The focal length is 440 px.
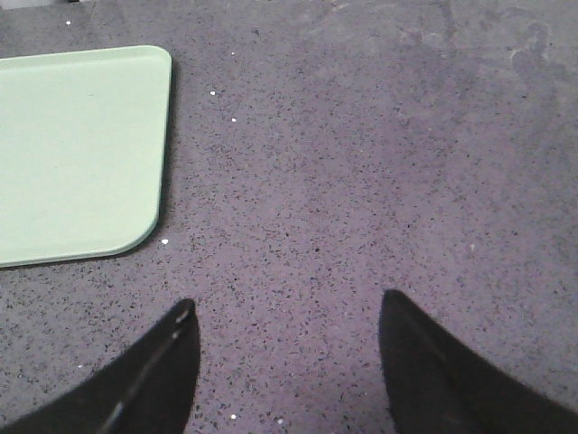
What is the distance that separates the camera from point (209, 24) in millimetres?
534

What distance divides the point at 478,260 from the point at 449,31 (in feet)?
0.980

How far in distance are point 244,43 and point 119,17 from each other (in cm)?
17.1

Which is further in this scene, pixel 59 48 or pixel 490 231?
pixel 59 48

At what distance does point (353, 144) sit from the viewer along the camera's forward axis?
0.400 m

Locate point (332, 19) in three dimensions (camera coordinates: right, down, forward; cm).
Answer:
(5.5, -22.1, 52.8)

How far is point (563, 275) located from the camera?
31.2 centimetres

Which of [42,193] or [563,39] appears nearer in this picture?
[42,193]

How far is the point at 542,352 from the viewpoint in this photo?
0.921ft

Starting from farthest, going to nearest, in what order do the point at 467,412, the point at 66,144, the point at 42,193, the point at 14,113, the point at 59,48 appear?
the point at 59,48
the point at 14,113
the point at 66,144
the point at 42,193
the point at 467,412

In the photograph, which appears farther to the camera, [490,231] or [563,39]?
[563,39]

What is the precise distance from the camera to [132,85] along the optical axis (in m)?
0.463

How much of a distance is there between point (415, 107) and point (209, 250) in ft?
0.785

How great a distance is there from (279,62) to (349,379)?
1.100ft

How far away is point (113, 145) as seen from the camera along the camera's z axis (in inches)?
16.16

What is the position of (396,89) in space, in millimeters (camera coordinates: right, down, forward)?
(109, -117, 445)

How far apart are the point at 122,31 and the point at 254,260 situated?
0.363 metres

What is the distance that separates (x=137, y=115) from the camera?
0.434m

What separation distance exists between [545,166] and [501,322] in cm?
15.4

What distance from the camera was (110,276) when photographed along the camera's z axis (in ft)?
1.075

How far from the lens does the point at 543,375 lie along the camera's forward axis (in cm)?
27.2

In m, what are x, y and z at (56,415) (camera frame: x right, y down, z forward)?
(-0.034, 0.031, 0.066)

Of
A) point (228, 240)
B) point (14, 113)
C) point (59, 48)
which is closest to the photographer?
point (228, 240)
